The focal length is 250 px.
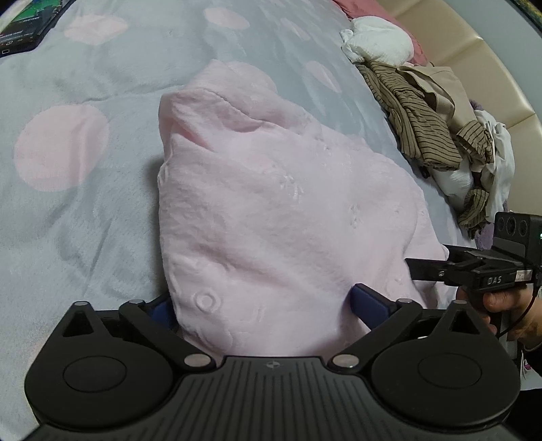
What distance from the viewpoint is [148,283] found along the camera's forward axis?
0.125 meters

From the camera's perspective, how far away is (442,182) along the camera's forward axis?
0.469 metres

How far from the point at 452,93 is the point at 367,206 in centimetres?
56.1

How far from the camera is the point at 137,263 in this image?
0.408ft

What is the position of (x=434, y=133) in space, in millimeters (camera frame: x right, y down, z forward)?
(315, -182, 398)

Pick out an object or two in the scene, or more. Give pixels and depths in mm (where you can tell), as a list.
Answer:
- beige headboard (474,58)
- bed (85,210): 113 mm

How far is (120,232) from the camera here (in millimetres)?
123

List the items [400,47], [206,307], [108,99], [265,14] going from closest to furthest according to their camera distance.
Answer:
1. [206,307]
2. [108,99]
3. [265,14]
4. [400,47]

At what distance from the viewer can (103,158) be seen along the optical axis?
127mm

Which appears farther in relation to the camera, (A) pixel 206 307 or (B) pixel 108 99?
(B) pixel 108 99

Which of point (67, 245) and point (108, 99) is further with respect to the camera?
point (108, 99)

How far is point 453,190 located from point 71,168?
25.46 inches

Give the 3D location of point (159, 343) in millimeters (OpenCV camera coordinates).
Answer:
(-34, 35, 64)

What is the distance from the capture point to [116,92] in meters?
0.141

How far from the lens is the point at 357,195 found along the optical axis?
16.6 centimetres

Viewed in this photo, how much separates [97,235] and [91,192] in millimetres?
26

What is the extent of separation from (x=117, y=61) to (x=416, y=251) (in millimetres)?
326

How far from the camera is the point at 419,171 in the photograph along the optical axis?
44.2 centimetres
